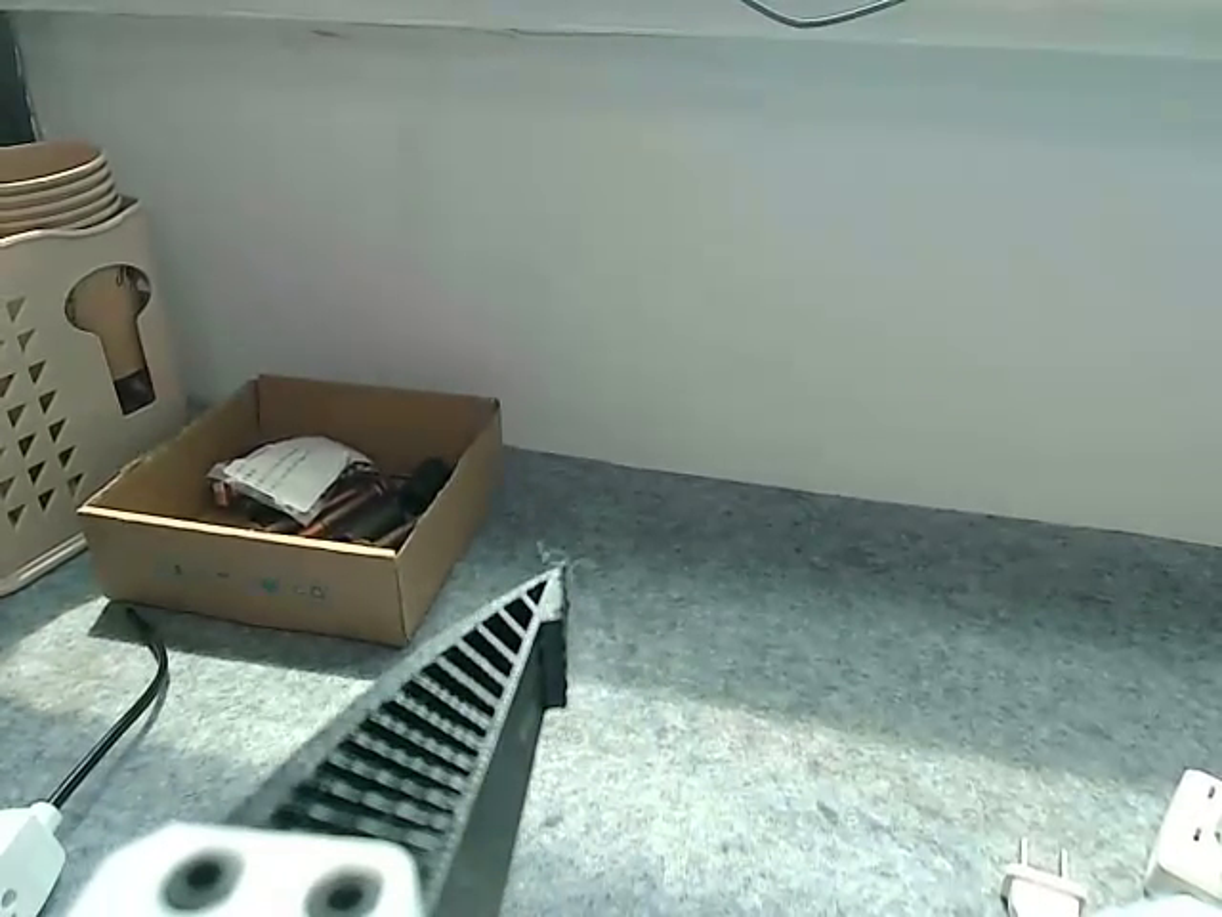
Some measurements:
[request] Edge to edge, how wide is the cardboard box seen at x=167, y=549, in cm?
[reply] Around 16.6 cm, I'd say.
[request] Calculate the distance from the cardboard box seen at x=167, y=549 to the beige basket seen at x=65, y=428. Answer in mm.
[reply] ~101 mm
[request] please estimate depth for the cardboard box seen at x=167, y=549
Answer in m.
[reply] 0.373 m or so.
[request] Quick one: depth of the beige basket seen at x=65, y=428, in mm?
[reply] I'd say 418 mm.
